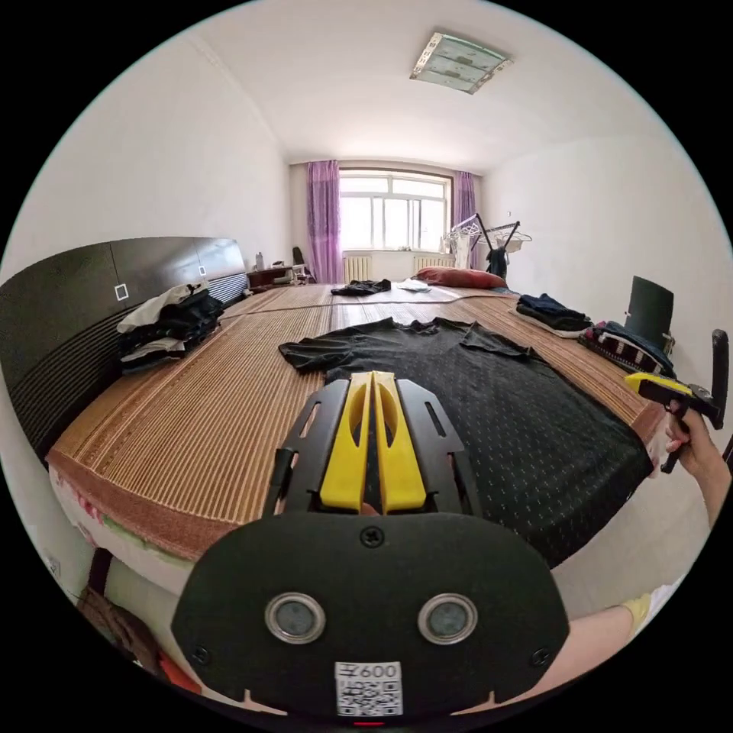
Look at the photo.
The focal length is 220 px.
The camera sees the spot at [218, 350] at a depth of 70 cm.
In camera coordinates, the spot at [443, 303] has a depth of 121 cm.
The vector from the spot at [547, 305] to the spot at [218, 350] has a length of 150 cm.
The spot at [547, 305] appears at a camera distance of 84 cm.
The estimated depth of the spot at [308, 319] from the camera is 99 cm.
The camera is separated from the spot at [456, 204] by 391 cm.
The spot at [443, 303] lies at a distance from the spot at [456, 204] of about 474 cm.
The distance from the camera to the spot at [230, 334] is 85 cm.
